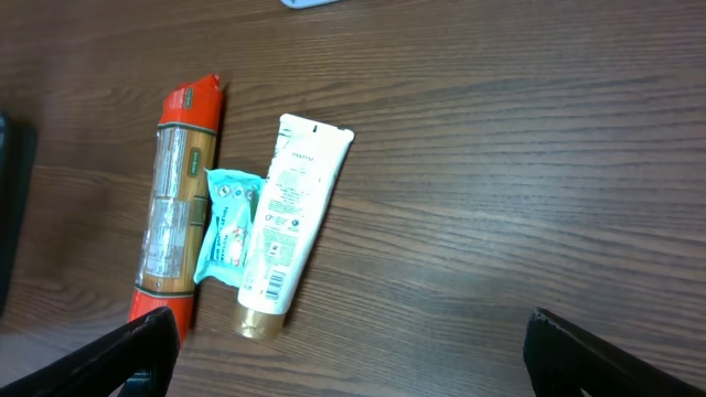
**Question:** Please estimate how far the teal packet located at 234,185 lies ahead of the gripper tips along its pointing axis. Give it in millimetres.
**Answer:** About 273 mm

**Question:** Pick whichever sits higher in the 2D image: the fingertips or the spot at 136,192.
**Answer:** The spot at 136,192

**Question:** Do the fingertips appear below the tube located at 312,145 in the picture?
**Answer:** Yep

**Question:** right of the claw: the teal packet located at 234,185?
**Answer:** Nope

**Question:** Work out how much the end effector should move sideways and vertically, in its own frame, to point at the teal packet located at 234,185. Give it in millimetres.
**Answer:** Left: 123 mm; down: 74 mm

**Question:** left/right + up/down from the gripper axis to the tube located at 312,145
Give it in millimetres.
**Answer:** Left: 38 mm; down: 28 mm

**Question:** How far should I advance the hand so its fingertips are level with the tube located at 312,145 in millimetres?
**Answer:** About 268 mm

